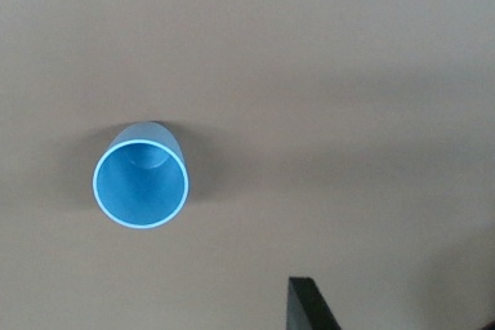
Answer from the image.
- lateral delta fingertips to the mid-blue cup @ column 139, row 179
I need it in cm.
= 2.4 to the left
- Camera distance of the mid-blue cup @ column 139, row 179? I need it in cm. Number only.
= 49.4
